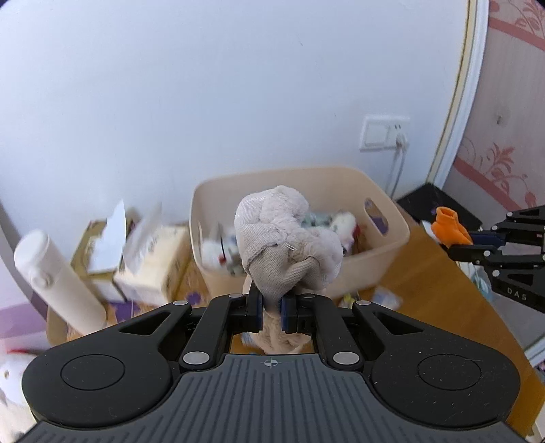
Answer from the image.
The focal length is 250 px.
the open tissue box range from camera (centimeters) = 34
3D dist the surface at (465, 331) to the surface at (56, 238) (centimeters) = 79
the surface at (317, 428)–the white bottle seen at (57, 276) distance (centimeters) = 33
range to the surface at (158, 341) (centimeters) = 6
